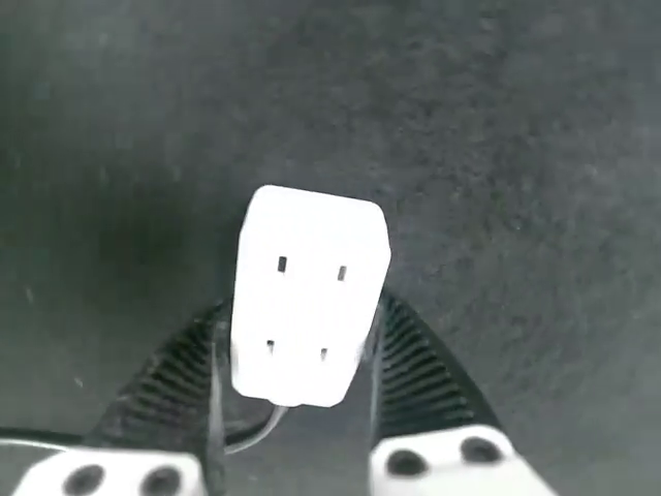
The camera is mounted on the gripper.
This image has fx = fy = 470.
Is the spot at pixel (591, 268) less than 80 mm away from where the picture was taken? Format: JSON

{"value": false}

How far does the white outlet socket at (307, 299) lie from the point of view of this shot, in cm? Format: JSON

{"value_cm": 10}

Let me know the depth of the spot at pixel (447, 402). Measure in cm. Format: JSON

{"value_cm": 8}

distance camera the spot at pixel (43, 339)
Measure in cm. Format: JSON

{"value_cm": 13}

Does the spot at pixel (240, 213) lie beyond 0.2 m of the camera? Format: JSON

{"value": false}

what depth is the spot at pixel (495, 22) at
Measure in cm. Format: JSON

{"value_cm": 9}

